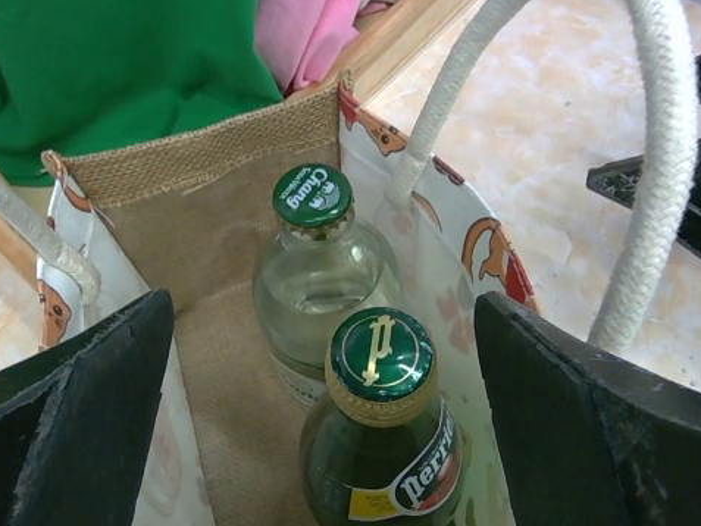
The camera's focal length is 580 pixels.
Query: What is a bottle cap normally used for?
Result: Sealing a bottle
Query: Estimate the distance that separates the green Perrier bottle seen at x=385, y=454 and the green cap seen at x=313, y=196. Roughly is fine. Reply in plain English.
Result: The distance from the green Perrier bottle seen at x=385, y=454 to the green cap seen at x=313, y=196 is 8 centimeters.
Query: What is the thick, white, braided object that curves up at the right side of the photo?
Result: It is a rope handle of the bag.
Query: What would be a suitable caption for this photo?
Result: A gripper reaches toward two glass bottles inside a fabric container.
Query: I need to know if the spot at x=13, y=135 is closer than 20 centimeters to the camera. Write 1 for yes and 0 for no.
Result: 0
